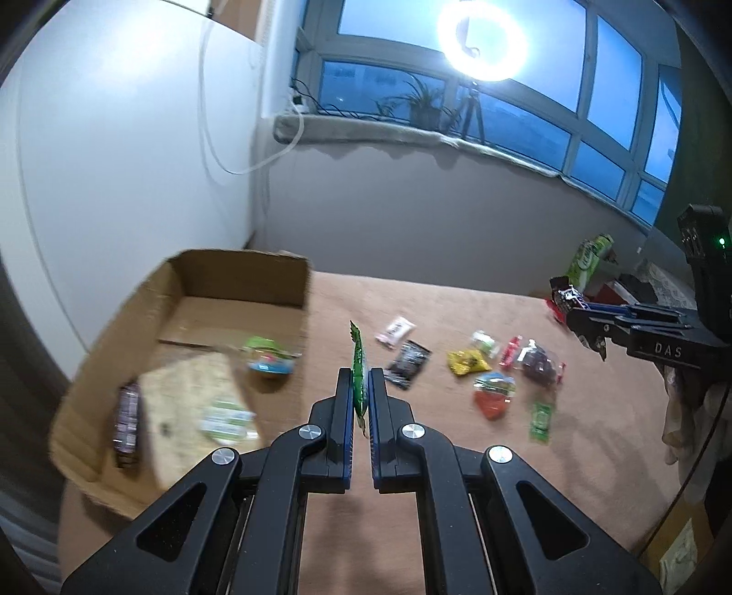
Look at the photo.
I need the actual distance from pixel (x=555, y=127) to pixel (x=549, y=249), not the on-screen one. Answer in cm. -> Looks like 106 cm.
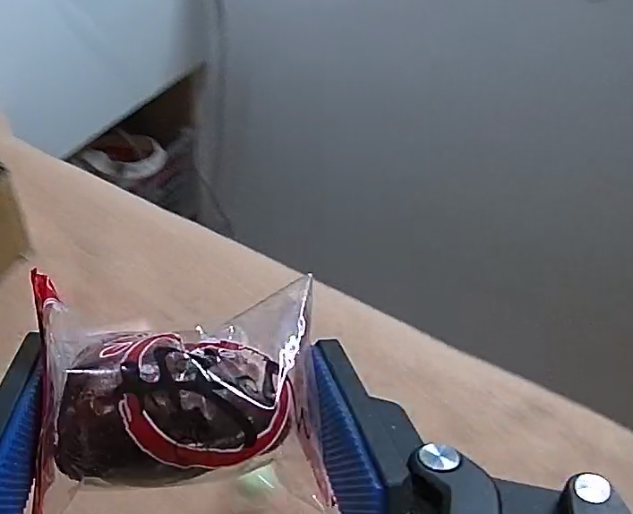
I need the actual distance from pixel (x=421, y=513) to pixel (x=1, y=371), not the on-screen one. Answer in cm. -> Looks like 26 cm.
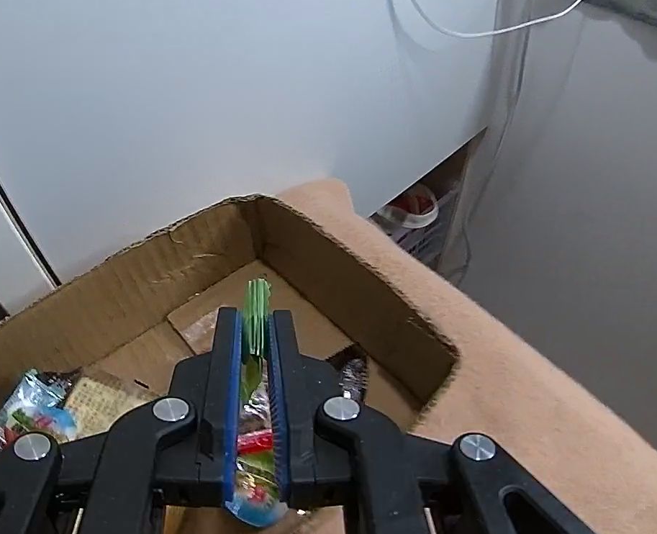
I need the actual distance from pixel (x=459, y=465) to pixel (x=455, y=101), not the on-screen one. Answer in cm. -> Looks like 54 cm.
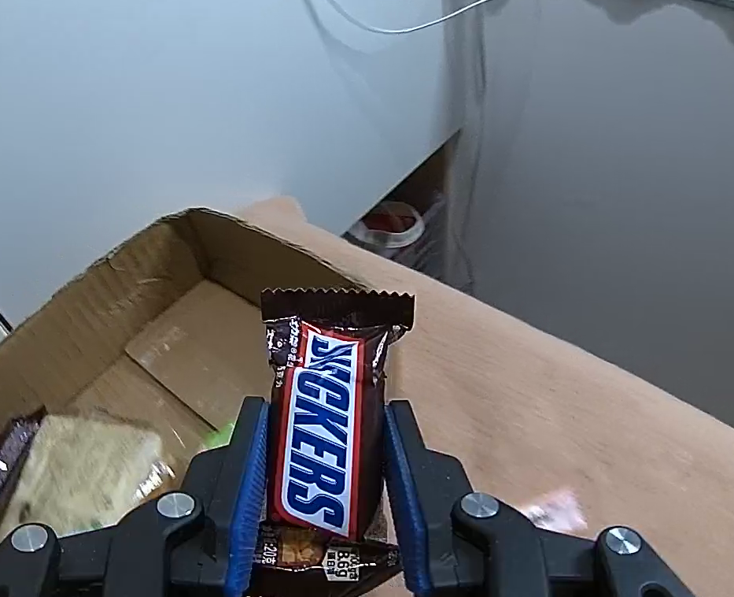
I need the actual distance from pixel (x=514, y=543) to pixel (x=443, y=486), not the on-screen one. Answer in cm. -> Looks like 2 cm.
